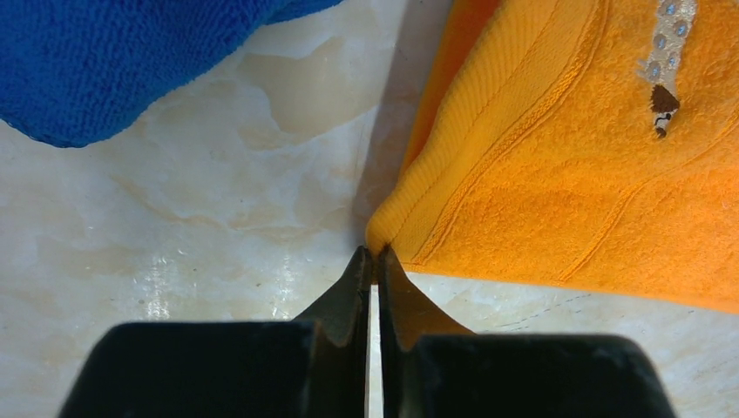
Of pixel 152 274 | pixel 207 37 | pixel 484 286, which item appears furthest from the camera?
pixel 484 286

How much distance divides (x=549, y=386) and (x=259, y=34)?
10.9cm

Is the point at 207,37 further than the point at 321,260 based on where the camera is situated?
No

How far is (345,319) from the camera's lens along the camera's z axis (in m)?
0.080

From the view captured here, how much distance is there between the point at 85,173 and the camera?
0.118 m

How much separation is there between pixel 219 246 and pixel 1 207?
0.067 m

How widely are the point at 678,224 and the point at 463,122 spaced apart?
0.405 ft

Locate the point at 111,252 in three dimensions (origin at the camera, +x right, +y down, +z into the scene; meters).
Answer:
(-0.096, 0.016, 0.135)

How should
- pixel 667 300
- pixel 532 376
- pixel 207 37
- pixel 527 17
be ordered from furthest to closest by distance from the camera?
pixel 667 300
pixel 527 17
pixel 207 37
pixel 532 376

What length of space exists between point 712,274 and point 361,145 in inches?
7.91

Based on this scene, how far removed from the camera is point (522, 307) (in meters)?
0.190

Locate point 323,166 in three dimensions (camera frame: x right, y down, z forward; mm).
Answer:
(-18, -15, 131)

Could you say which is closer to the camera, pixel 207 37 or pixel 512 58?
pixel 207 37

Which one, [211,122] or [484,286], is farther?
[484,286]

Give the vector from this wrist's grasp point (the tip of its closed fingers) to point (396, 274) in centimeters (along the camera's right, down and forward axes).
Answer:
(0.6, 0.0, -3.6)

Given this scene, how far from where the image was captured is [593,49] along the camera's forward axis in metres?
0.123

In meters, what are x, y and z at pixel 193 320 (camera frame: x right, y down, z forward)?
(-0.077, 0.047, 0.159)

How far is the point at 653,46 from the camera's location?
0.124 meters

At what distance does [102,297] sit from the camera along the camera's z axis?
5.72 inches

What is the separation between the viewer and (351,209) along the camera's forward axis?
5.59 inches

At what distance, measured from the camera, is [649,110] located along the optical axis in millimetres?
137

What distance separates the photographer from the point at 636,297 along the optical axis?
7.91 inches

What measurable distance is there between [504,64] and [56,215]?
0.156 metres

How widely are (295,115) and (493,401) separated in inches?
4.18

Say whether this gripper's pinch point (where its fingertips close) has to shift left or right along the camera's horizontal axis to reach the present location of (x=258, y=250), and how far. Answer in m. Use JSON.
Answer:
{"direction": "left", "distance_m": 0.045}

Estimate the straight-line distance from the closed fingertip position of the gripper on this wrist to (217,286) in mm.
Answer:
65

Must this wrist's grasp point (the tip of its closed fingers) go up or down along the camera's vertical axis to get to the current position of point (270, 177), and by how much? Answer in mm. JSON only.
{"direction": "up", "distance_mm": 30}
